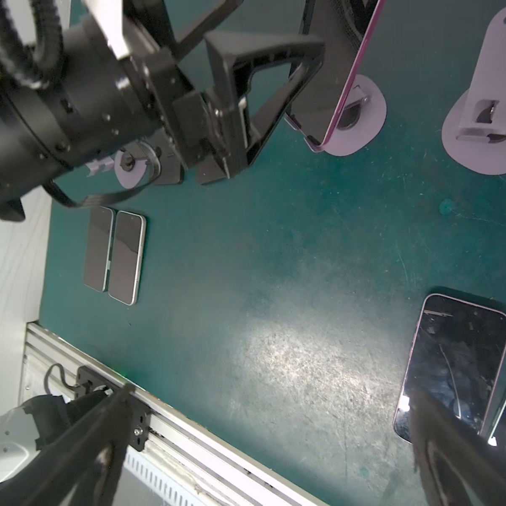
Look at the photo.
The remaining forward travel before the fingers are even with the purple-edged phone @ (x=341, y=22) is 207 millimeters.
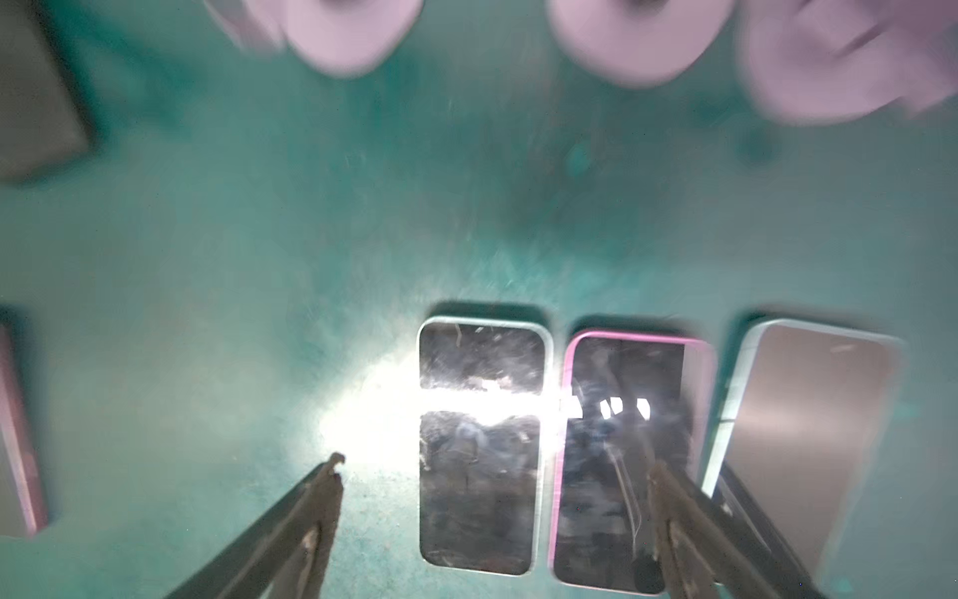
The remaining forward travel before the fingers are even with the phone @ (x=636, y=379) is 74 millimeters.
